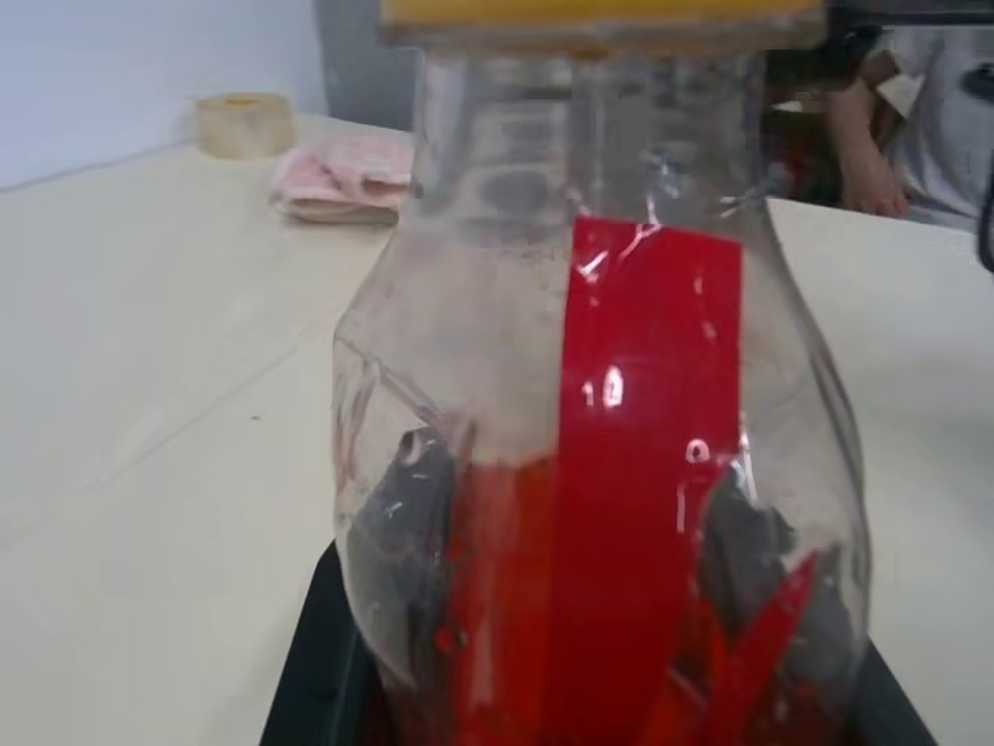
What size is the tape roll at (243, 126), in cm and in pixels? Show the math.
Actual size ~ 10.0 cm
Endpoints: (198, 126), (292, 126)
Size in the image = 292 - 198 = 94 px
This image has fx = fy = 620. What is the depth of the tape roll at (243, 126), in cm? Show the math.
Depth = focal length * actual size / size in the image = 620 * 10.0 / 94 = 66.0 cm
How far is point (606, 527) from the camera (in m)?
0.069
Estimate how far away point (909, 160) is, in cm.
95.3
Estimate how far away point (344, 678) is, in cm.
6.3
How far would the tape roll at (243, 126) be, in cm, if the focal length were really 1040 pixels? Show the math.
Depth = focal length * actual size / size in the image = 1040 * 10.0 / 94 = 110.6 cm
